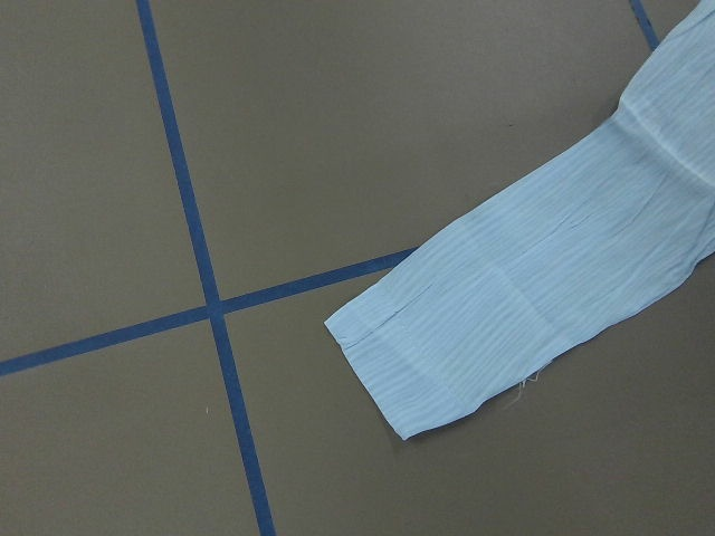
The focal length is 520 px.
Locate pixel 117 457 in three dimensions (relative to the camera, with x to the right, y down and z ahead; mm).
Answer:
(-162, 125, 349)

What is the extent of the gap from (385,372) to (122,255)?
0.209 m

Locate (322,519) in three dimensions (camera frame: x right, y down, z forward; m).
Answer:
(-0.024, 0.166, 0.346)

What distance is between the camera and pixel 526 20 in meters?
0.430

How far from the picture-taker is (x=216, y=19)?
420 millimetres

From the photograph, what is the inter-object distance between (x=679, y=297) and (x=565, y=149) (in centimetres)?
14.0

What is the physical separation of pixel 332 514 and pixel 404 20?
1.248 feet

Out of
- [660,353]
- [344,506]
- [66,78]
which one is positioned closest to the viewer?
[344,506]

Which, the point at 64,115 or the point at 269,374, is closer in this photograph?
the point at 269,374

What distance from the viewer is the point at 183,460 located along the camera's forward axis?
35.0 centimetres

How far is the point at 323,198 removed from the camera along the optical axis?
1.286ft

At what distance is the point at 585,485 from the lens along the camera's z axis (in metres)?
0.356

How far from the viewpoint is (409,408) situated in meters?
0.359

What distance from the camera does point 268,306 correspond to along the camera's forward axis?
0.374 m

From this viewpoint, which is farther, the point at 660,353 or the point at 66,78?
the point at 66,78

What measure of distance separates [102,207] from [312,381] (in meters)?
0.202

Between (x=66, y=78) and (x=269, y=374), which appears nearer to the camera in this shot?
(x=269, y=374)

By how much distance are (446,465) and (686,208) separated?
26.8 centimetres

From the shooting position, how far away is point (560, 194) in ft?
1.305

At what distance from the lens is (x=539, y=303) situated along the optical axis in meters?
0.379

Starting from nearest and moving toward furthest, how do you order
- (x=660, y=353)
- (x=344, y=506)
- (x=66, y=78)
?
(x=344, y=506), (x=660, y=353), (x=66, y=78)

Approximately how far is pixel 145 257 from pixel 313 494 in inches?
8.05

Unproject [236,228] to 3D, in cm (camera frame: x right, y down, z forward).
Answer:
(-9.0, -3.2, 38.5)
